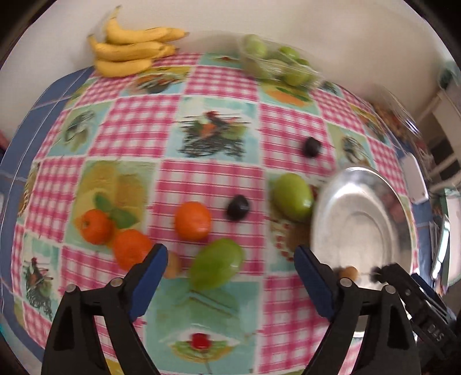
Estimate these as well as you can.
Which is it in the photo: is the small brown fruit at column 173, row 265 up or down from the dark plum?
down
In the wrist camera's frame, what's the left/right, up/down and forward/back translation from the bowl at column 360, row 219 to the green mango at column 216, row 264? Answer in millimeters.
201 millimetres to the left, 23 millimetres down, 68 millimetres back
Direction check: does moving the dark plum to the bowl at column 360, row 219 mean going left or right in the image?
right
Does the dark plum measure narrower than 50 millimetres? Answer yes or no.
yes
The small brown fruit at column 173, row 265 stays put; if you carried the bowl at column 360, row 219 there, would you move it right or left across the image?
left
hey, quick one: if someone slid the bowl at column 360, row 219 over to the small brown fruit at column 173, row 265, would it be getting closer to the camera or farther from it?
closer
